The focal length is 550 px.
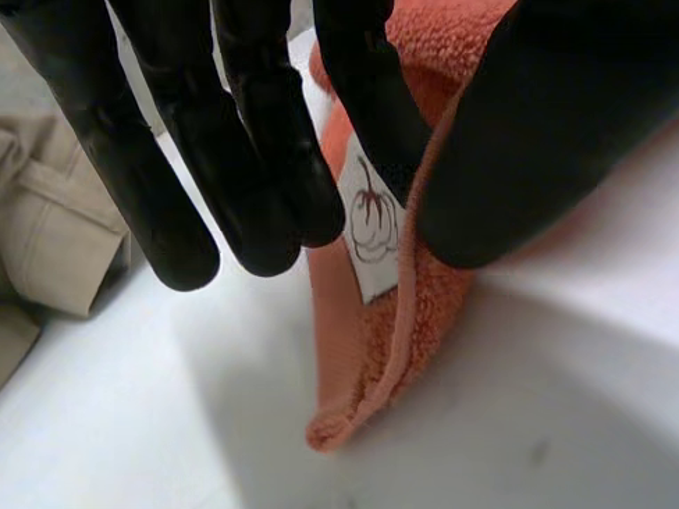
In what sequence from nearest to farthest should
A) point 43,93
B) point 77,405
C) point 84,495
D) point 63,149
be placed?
point 84,495, point 77,405, point 63,149, point 43,93

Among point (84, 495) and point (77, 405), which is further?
point (77, 405)

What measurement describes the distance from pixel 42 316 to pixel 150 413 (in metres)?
0.146

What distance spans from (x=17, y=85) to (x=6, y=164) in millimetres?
380

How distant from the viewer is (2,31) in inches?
21.09

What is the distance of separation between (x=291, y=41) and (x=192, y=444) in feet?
1.875

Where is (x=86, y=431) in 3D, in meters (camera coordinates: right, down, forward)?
(-0.092, 0.065, 0.194)

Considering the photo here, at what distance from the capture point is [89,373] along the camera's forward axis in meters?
0.225

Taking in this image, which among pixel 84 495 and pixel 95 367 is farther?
pixel 95 367

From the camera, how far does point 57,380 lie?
0.768 feet

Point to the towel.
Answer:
(373,345)

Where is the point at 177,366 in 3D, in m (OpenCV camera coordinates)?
(-0.061, 0.042, 0.201)

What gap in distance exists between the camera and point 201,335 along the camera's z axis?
0.209 meters

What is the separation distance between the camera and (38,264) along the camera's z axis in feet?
0.853

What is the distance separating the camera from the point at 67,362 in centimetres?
24.2

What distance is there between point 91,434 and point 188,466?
0.052m

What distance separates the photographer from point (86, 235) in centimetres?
26.2

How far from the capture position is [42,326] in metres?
0.287
